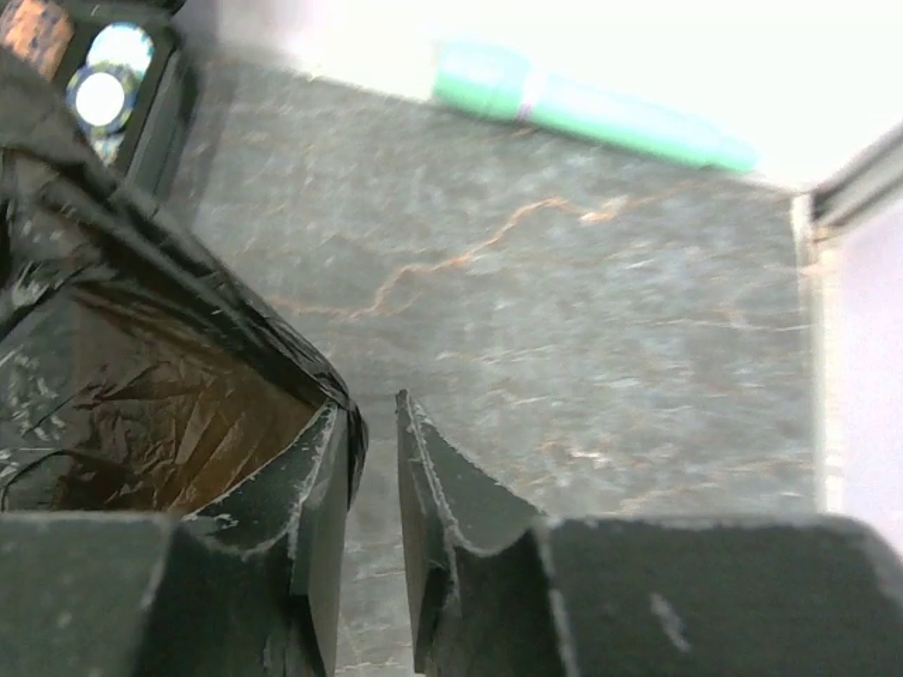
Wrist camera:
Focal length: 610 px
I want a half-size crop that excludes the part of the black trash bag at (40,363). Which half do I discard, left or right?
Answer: Left
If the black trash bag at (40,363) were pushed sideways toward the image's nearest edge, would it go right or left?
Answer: Left
